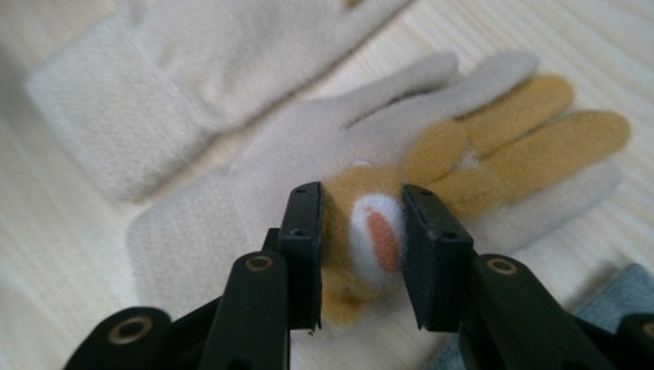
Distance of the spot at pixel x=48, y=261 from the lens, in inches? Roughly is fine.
Roughly 6 inches.
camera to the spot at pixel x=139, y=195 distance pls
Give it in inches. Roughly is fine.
About 6 inches from the camera.
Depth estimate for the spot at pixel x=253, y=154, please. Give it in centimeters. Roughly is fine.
The spot at pixel x=253, y=154 sits about 12 centimeters away.
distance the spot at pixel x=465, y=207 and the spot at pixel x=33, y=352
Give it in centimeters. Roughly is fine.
approx 18 centimeters
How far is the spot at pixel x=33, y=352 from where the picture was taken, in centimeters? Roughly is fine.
Its depth is about 14 centimeters.
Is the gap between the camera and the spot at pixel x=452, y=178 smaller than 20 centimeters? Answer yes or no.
Yes.
